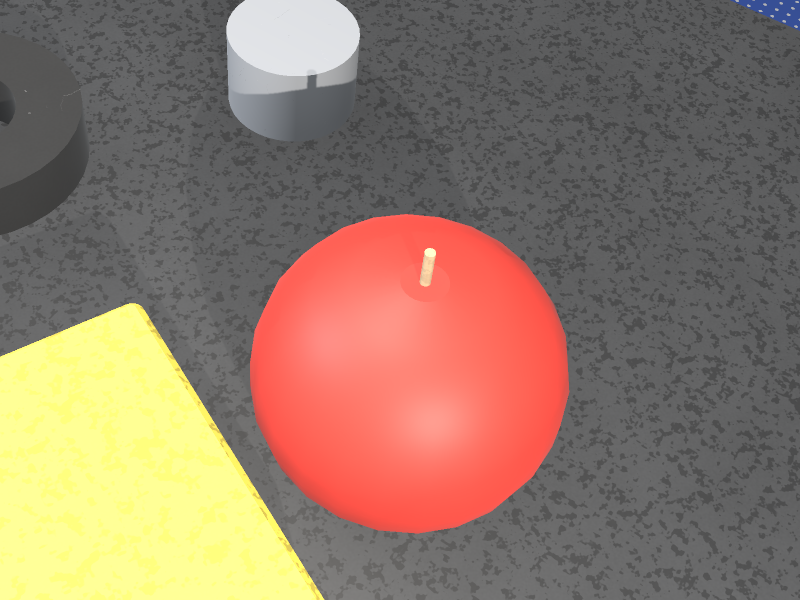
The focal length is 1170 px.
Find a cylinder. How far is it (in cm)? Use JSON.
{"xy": [292, 67], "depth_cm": 36.1}
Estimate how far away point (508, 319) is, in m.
0.260
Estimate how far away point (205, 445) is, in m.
0.275
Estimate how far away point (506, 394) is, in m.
0.255
